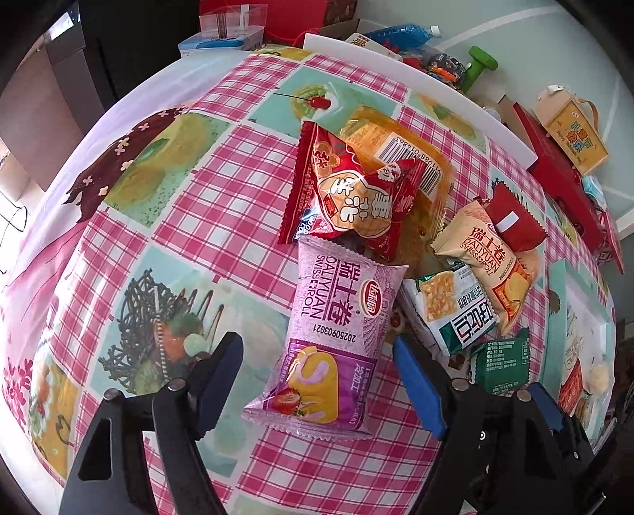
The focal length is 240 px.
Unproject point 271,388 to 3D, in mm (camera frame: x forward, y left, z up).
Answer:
(104, 21, -55)

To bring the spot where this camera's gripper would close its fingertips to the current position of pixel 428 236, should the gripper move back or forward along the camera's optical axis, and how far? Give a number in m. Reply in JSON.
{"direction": "forward", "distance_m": 0.029}

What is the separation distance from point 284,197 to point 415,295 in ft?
0.350

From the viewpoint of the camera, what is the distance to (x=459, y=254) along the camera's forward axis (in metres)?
0.147

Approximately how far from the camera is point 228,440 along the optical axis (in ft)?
0.362

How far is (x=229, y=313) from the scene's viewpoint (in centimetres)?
13.4

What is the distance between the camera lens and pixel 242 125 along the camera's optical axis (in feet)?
0.577

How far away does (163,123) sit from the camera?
167mm

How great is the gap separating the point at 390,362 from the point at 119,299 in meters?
0.183

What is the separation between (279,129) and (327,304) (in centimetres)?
15.7

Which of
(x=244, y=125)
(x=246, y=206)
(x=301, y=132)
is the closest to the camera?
(x=301, y=132)

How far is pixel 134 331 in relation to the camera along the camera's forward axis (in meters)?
0.119

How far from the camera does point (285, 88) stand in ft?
0.629

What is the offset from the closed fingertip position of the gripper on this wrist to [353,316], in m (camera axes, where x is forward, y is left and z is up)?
(-0.021, -0.018, 0.014)

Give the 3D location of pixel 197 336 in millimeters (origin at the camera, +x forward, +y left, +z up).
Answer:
(127, 69, -37)

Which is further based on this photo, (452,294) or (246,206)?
(246,206)

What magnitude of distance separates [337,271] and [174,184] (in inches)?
5.47

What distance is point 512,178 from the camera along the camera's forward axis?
0.218m

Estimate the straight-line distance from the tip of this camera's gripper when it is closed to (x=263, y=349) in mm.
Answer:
31

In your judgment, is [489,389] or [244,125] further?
[244,125]

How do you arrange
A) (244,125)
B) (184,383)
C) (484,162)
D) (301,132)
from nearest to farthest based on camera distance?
1. (184,383)
2. (301,132)
3. (244,125)
4. (484,162)

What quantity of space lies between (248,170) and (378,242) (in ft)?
0.354

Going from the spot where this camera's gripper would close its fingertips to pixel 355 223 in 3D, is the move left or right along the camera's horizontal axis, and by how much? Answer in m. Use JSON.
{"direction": "right", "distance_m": 0.020}

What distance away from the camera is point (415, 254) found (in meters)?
0.167

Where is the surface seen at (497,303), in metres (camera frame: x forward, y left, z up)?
(0.148, -0.139, -0.024)

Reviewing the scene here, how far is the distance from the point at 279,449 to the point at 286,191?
168 millimetres

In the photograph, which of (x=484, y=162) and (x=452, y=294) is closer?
(x=452, y=294)
